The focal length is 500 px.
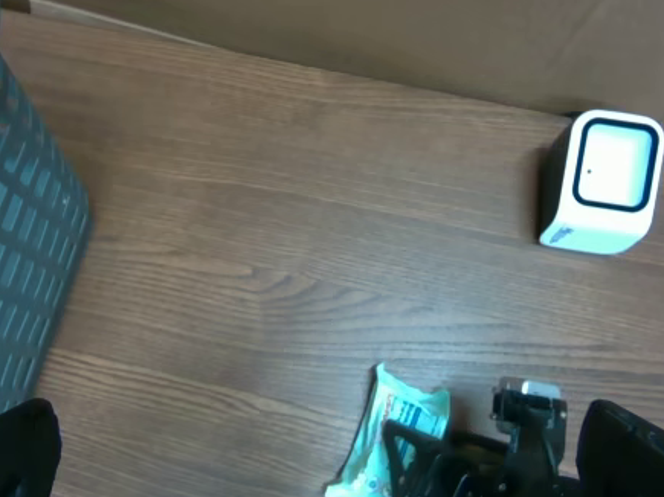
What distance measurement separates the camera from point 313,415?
18.49 inches

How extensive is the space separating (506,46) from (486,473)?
0.410m

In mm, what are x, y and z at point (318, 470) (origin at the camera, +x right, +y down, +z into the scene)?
(-13, 206, 455)

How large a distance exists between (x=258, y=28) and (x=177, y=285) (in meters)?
0.313

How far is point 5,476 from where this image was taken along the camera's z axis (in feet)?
0.254

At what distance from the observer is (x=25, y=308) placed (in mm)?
392

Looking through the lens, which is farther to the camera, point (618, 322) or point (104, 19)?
point (104, 19)

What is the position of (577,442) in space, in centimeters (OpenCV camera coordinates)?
(4.4, 3.5, 8.9)

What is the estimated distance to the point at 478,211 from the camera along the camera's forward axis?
54.3 cm

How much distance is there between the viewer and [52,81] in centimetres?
57.0

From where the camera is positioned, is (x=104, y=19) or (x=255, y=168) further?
(x=104, y=19)

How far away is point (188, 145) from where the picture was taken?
0.552m

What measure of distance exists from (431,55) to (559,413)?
0.391 meters

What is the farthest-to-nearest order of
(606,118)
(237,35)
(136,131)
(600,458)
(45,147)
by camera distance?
(237,35)
(136,131)
(606,118)
(45,147)
(600,458)

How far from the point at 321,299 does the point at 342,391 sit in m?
0.092

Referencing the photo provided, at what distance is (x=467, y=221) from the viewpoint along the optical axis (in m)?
0.539

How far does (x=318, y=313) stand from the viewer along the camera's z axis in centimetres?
50.0

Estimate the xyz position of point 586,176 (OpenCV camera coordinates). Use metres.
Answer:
(0.242, -0.069, 0.480)

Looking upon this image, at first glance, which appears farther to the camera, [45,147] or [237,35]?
[237,35]

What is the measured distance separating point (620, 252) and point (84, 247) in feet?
1.842

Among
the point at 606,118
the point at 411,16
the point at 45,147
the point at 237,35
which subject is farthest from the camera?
the point at 237,35

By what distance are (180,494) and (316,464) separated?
0.127m

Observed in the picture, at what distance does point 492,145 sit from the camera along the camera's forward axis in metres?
0.569
